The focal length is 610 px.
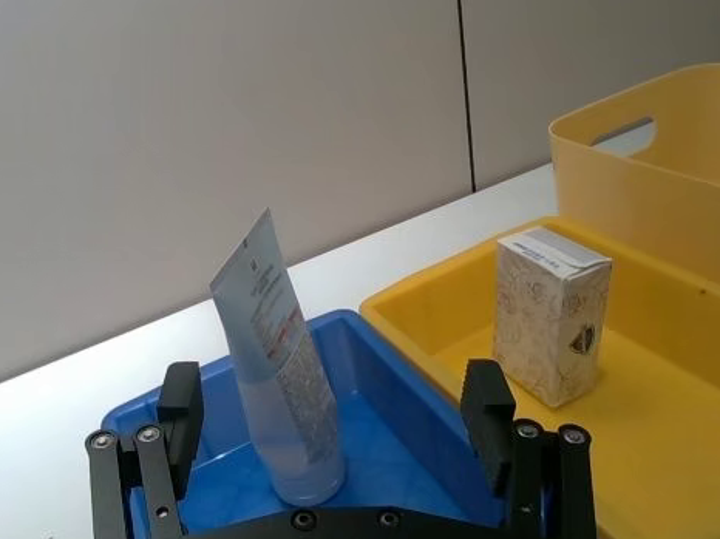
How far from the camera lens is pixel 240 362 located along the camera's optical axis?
251 millimetres

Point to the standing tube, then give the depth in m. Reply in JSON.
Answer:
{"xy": [281, 383], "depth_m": 0.266}

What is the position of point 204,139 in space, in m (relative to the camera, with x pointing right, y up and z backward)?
(-0.125, 0.104, -0.485)

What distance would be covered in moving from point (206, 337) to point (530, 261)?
279mm

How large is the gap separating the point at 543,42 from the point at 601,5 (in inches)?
2.99

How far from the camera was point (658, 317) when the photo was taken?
40.7cm

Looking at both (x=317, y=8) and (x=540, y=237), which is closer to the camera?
(x=540, y=237)

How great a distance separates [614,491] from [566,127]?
0.284 m

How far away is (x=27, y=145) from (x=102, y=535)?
1.225ft

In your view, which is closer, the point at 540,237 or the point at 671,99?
the point at 540,237

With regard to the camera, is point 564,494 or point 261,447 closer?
point 564,494

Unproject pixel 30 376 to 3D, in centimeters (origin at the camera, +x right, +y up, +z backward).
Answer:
(-27.0, -8.7, -47.2)

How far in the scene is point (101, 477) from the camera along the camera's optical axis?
138mm

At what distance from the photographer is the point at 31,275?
1.504 feet

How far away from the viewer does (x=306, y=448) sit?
0.954 feet

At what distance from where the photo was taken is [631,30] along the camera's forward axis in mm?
672

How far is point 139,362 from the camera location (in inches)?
18.73

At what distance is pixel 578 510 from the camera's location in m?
0.140
